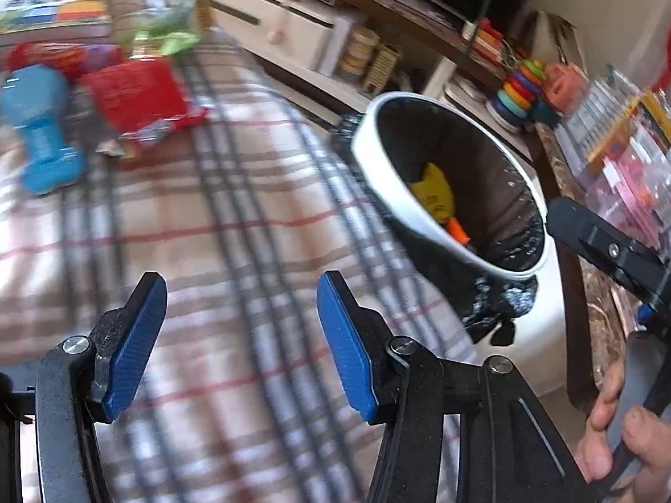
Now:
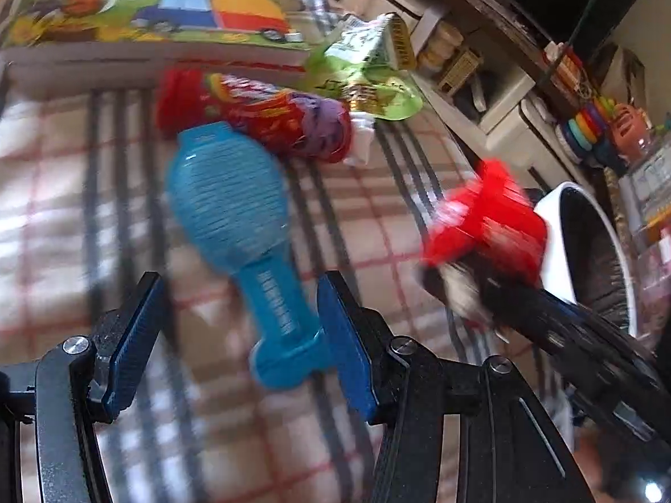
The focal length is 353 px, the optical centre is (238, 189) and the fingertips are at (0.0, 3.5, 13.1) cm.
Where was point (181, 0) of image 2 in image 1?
[40, 11]
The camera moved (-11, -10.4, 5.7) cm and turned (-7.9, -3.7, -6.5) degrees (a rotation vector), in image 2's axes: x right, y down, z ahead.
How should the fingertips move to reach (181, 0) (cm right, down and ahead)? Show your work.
Match in image 1: (40, 11)
Lens distortion: too large to triangulate
Estimated depth ~ 17.9 cm
Right of the camera ~ -3.2 cm
Down from the camera ~ -10.8 cm
From the fingertips = (right, down, depth) - fingertips = (-3.2, -10.8, 17.9) - (0.0, 3.5, 13.1) = (-3.2, -14.3, 4.8) cm
If I closed now, would that point be between the fingertips? no
